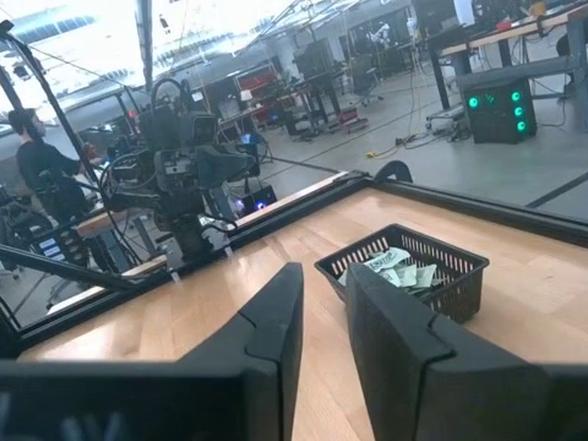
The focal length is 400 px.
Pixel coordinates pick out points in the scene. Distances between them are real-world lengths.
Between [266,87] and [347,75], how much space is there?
2.947 feet

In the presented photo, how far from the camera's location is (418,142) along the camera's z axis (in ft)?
12.362

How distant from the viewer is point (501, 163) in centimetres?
277.7

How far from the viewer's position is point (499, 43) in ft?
10.792

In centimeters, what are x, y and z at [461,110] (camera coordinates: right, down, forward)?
(153.0, -100.4, 366.2)

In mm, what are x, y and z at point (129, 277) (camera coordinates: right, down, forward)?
(-310, 107, 745)

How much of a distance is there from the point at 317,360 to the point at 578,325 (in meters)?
0.219

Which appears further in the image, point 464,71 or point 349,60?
point 349,60

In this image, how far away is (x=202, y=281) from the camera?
2.233 ft

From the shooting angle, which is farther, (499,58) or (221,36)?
(221,36)

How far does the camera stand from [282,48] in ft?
13.911

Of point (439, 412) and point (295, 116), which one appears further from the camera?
point (295, 116)

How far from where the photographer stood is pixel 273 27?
4.177 meters

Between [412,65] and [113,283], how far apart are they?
442.4cm

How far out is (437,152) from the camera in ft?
11.537

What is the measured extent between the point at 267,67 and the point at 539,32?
253.5 centimetres

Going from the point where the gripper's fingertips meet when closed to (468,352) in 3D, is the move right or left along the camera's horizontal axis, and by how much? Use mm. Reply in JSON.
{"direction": "right", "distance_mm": 17}

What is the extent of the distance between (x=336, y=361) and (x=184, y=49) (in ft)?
14.091

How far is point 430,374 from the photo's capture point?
0.063 metres

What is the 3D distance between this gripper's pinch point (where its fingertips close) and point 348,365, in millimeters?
281

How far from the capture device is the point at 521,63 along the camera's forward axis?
310.4 cm

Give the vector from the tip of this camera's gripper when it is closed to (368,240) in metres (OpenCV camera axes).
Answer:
(0.078, 0.005, 0.364)

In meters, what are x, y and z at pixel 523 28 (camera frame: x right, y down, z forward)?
(1.535, -1.281, 2.664)

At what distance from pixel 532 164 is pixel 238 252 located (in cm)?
248.8

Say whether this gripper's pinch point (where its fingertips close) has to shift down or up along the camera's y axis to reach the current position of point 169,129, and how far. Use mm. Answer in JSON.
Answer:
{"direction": "up", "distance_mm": 160}

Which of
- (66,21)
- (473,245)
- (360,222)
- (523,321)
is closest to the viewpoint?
(523,321)

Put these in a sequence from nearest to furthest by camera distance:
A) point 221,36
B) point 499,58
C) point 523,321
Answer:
point 523,321 < point 499,58 < point 221,36
